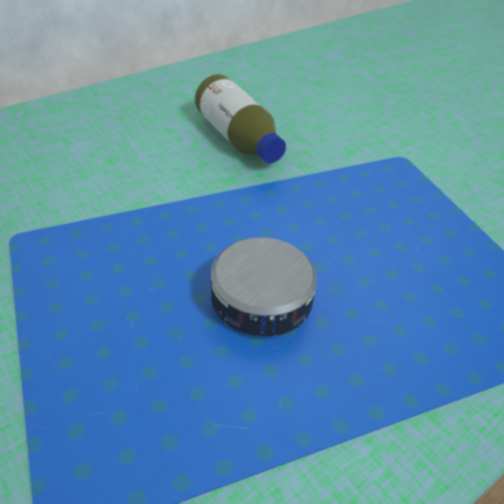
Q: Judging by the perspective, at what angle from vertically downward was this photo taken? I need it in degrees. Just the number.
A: 46
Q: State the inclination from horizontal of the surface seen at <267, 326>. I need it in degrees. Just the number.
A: 90
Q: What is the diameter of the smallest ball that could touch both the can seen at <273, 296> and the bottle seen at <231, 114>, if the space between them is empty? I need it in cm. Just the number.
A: 13.6
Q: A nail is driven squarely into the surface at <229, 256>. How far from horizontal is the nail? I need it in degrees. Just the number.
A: 89
